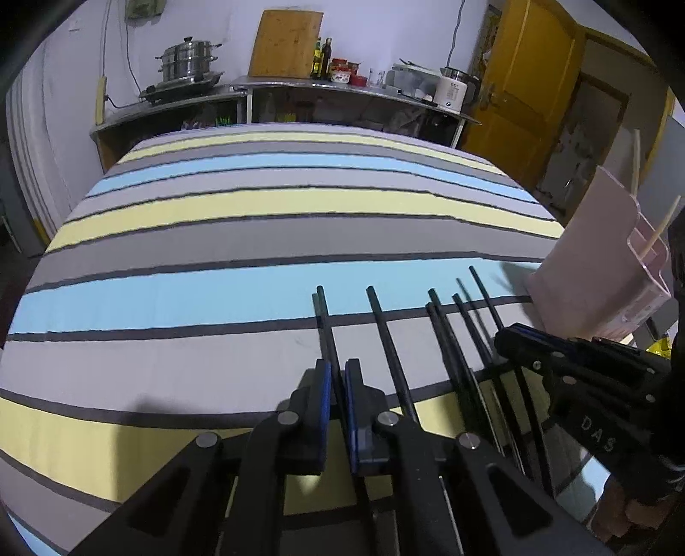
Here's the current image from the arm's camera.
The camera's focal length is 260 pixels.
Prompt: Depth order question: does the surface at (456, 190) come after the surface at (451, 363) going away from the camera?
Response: yes

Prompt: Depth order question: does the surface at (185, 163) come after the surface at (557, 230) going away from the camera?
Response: no

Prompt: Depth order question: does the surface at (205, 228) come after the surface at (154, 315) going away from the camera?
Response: yes

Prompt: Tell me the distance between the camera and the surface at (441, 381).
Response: 13.6cm, roughly.

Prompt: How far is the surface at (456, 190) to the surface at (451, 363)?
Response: About 26.2cm.

